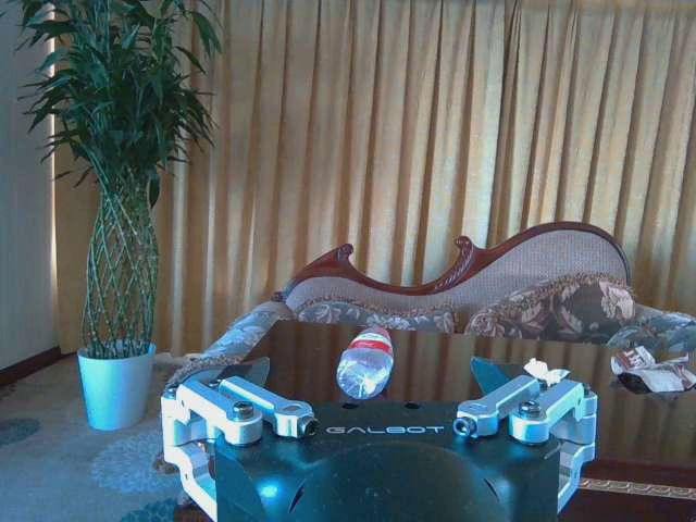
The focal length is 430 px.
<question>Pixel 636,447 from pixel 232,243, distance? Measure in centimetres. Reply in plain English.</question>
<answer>A string stretched from pixel 636,447 to pixel 232,243 would measure 242.5 centimetres.</answer>
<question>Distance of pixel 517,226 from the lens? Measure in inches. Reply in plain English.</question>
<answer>Seen from the camera, pixel 517,226 lies at a depth of 101.6 inches.</answer>
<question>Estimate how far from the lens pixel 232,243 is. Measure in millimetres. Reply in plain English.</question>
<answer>The camera is separated from pixel 232,243 by 2645 millimetres.</answer>
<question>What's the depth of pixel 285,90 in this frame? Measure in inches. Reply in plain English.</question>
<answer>The distance from the camera to pixel 285,90 is 99.4 inches.</answer>
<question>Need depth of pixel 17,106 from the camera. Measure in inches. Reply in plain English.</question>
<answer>From the viewpoint of this photo, pixel 17,106 is 89.6 inches away.</answer>
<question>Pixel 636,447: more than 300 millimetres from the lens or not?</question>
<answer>Yes</answer>
